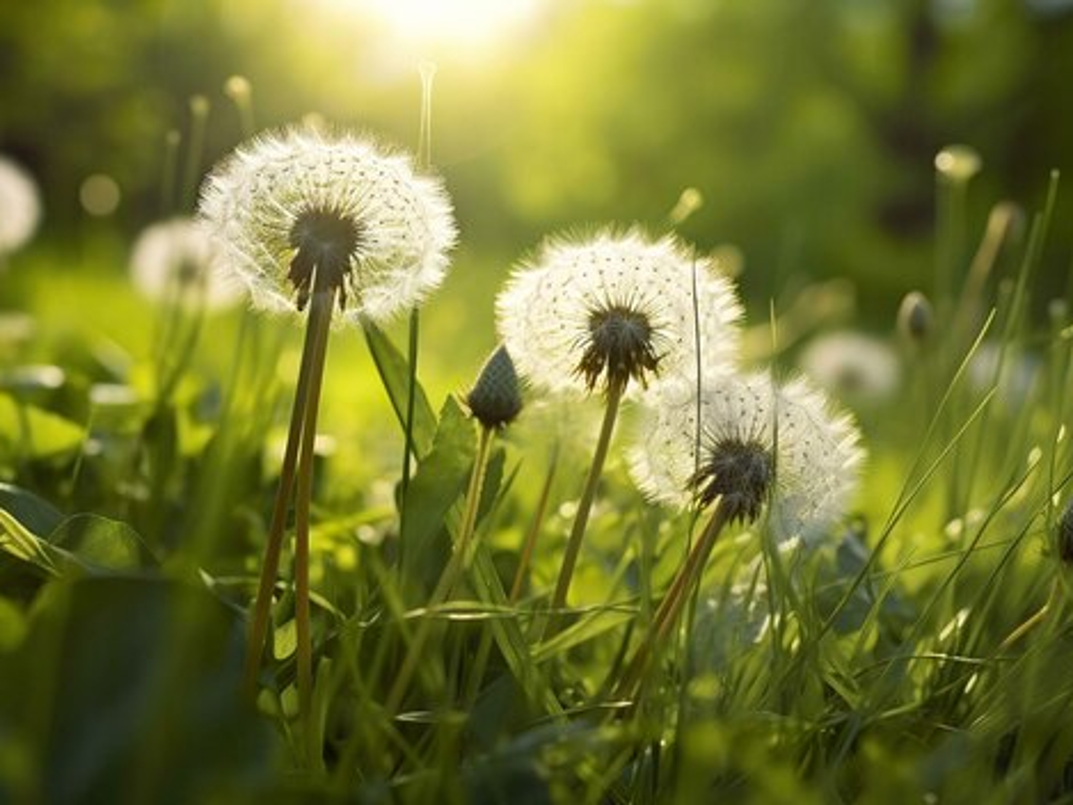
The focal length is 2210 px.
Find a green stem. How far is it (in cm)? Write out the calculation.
Pixel: (305, 504)
Opposite edges: (305, 719), (319, 293)
Size in the image = sqrt((319 - 305)**2 + (719 - 293)**2) = 426 px
Actual size ~ 7.2 cm
Distance from the camera = focal length * actual size / size in the image = 2210 * 7.2 / 426 = 37.4 cm
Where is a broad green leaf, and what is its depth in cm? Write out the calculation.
Pixel: (401, 385)
Opposite edges: (367, 321), (428, 444)
Size in the image = sqrt((428 - 367)**2 + (444 - 321)**2) = 137 px
Actual size ~ 2.6 cm
Distance from the camera = focal length * actual size / size in the image = 2210 * 2.6 / 137 = 41.9 cm
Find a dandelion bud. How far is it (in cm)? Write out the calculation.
Pixel: (495, 392)
Opposite edges: (490, 426), (502, 344)
Size in the image = sqrt((502 - 490)**2 + (426 - 344)**2) = 83 px
Actual size ~ 1.5 cm
Distance from the camera = focal length * actual size / size in the image = 2210 * 1.5 / 83 = 39.9 cm
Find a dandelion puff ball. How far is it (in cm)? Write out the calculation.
Pixel: (328, 200)
Opposite edges: (202, 193), (451, 245)
Size in the image = sqrt((451 - 202)**2 + (245 - 193)**2) = 254 px
Actual size ~ 4.6 cm
Distance from the camera = focal length * actual size / size in the image = 2210 * 4.6 / 254 = 40.0 cm
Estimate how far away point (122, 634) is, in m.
0.318
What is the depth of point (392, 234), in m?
0.401
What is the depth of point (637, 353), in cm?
40.8
